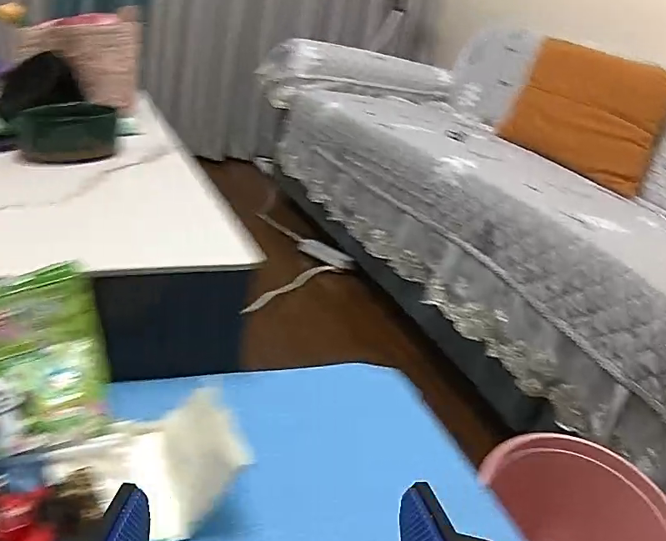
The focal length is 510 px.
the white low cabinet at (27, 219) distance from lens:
39.2 cm
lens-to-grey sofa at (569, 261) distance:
72.4 cm
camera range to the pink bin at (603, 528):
46.5 cm
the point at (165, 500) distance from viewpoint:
27.8 cm
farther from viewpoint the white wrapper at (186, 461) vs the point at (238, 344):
The point at (238, 344)
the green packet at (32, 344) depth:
29.9 cm
